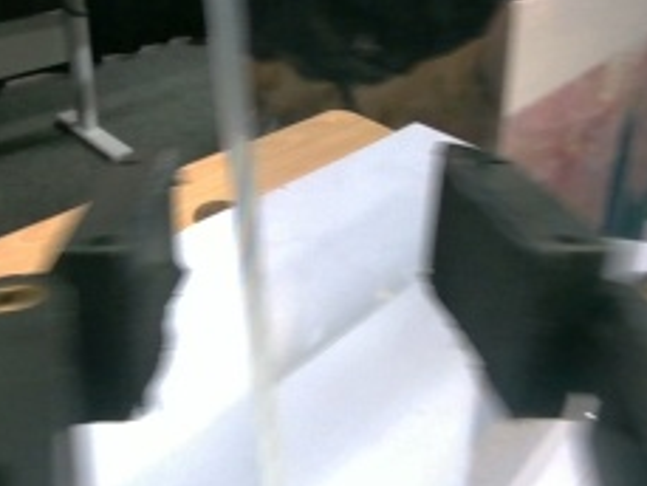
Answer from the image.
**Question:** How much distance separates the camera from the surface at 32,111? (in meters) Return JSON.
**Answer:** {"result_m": 2.03}

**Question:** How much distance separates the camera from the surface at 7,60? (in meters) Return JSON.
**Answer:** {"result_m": 1.60}

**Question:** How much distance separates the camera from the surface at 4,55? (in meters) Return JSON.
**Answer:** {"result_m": 1.58}

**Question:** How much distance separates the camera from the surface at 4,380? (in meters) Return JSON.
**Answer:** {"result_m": 0.07}

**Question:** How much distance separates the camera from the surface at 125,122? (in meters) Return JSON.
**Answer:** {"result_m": 2.02}

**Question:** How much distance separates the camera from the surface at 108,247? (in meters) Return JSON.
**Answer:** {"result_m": 0.08}

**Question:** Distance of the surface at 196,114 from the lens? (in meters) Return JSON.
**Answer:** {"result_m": 2.14}

